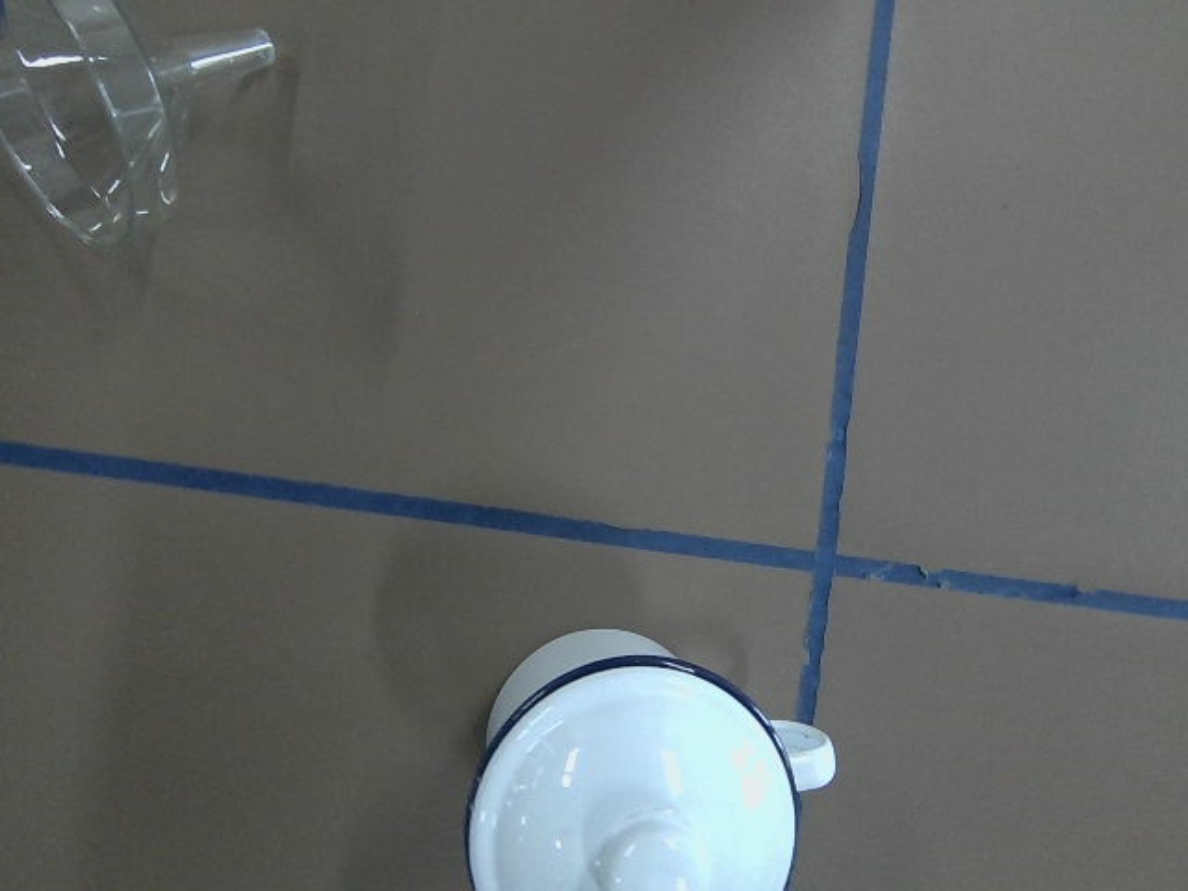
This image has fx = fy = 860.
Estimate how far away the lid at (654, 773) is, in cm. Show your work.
Actual span ≈ 10.2 cm
Edge pixels: (479, 773), (789, 773)
Apparent span = 789 − 479 = 310 px
Distance from the camera = focal length × actual span ÷ apparent span = 860 × 10.2 ÷ 310 = 28.3 cm
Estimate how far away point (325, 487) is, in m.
0.372
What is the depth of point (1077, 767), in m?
0.408
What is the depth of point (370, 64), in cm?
38.2
